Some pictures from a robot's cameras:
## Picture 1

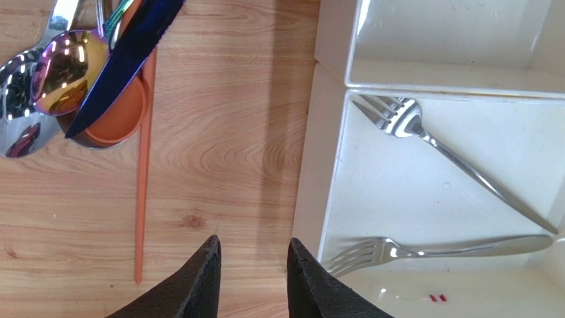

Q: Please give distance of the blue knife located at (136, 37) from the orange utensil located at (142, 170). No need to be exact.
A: 86 millimeters
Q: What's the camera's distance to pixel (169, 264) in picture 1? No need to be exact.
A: 310 millimeters
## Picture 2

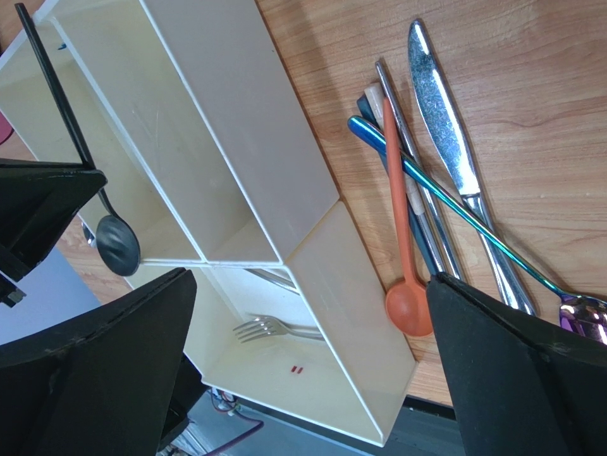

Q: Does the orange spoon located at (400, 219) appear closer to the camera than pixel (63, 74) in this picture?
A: Yep
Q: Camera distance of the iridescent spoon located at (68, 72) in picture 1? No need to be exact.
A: 227 millimeters
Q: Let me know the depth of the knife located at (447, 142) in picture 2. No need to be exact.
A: 209 millimeters
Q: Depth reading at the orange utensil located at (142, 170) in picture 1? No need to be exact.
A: 275 millimeters
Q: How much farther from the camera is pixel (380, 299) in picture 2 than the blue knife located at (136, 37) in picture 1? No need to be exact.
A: 69 millimeters
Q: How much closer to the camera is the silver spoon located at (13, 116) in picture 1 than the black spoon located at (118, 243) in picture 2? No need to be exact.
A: 102 millimeters
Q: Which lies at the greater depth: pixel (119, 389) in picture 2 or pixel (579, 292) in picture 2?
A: Pixel (579, 292) in picture 2
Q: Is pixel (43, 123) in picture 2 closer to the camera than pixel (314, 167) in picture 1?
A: Nope
